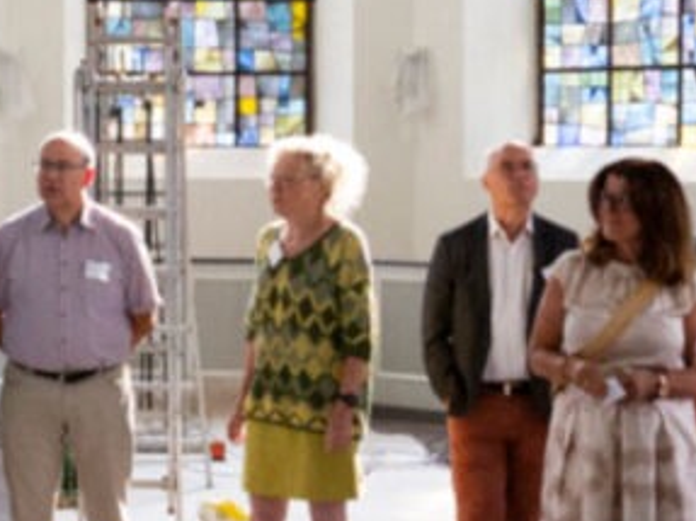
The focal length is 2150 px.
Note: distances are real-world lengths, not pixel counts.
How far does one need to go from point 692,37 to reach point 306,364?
747 centimetres

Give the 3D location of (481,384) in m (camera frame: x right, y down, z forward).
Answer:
(0.38, 0.35, 6.04)

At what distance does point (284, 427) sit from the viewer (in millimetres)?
6023

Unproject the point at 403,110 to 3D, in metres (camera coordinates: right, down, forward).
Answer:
(0.34, -0.93, 13.25)

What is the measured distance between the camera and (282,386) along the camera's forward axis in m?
6.05

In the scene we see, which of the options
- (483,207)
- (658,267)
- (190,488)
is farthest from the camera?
(483,207)

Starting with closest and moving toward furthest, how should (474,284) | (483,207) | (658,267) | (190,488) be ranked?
(658,267)
(474,284)
(190,488)
(483,207)

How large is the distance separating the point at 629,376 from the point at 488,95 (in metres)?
8.26

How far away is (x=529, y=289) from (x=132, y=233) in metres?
1.15

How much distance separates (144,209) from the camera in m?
8.71

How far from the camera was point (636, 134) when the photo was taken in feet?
43.2

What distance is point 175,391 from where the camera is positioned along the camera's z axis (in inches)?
325

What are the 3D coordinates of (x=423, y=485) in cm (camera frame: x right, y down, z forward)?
(33, 100, 950)

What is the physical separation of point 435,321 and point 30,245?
1.18 m

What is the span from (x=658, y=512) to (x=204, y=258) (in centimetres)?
830

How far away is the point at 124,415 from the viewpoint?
6184mm

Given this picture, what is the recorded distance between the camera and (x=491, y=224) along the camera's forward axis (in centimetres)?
614

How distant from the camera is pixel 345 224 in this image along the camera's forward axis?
242 inches

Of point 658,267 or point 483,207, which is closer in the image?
point 658,267

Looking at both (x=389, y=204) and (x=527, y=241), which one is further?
(x=389, y=204)

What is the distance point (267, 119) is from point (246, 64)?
0.39m

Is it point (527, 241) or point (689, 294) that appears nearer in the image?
point (689, 294)

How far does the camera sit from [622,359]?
17.0ft
